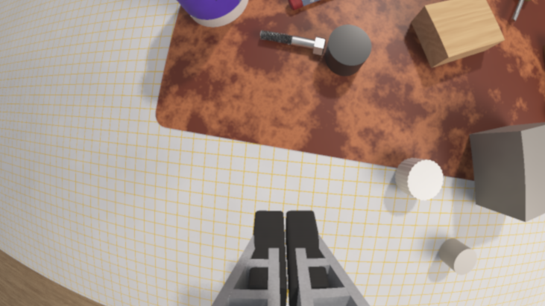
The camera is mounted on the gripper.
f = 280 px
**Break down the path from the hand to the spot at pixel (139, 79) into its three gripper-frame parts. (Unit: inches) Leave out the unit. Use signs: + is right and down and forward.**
-4.8, -1.5, 5.6

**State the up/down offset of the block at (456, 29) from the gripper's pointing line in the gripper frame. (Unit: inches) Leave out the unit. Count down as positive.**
-3.4

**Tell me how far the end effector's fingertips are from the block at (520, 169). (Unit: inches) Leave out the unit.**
6.3

